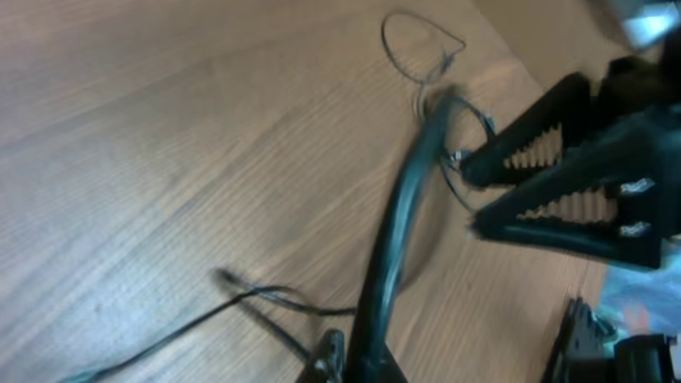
how about the surface at (206, 50), is it farther than 22 cm from the camera Answer: yes
how about the surface at (612, 87), is it farther than 10 cm from the camera Answer: yes
how about the surface at (412, 110), is it farther than 88 cm from the camera Answer: no
how about the surface at (671, 22), is it farther than 9 cm from the camera Answer: yes
how about the surface at (452, 27), is it farther than 160 cm from the camera Answer: no
